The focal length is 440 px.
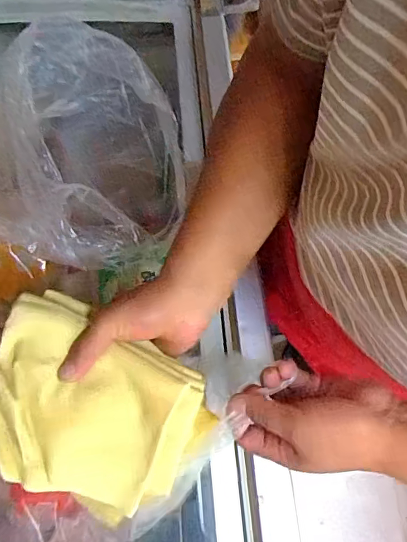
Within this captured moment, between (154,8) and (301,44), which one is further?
(154,8)

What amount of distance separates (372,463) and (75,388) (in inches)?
9.96

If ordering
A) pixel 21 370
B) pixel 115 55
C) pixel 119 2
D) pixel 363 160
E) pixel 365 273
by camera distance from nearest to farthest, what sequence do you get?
pixel 363 160 < pixel 365 273 < pixel 21 370 < pixel 115 55 < pixel 119 2

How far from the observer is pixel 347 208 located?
0.301m

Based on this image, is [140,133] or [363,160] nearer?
[363,160]

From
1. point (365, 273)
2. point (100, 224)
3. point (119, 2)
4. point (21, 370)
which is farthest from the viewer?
point (119, 2)

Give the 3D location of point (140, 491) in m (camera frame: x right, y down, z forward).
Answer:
(-0.054, 0.187, 0.392)

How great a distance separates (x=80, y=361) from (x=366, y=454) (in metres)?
0.250

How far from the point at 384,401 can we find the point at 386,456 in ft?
0.130

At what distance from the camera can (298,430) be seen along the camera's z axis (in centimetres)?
35.9

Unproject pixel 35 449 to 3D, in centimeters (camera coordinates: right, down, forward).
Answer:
(-14.3, 15.2, 38.9)

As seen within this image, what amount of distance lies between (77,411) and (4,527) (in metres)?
0.297

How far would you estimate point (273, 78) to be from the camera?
35.6 cm

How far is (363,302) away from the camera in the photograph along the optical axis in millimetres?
329

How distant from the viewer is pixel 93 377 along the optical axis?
1.317ft

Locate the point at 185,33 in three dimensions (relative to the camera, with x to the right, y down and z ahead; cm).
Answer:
(-3.1, -41.2, 72.8)

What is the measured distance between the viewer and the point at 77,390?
0.400m

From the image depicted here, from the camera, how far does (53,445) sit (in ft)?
1.283

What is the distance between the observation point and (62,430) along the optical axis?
1.289ft

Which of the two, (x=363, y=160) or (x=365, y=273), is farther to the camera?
(x=365, y=273)

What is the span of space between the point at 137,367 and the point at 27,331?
0.348ft

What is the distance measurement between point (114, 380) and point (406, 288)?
25.7 centimetres

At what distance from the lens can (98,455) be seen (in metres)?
0.394
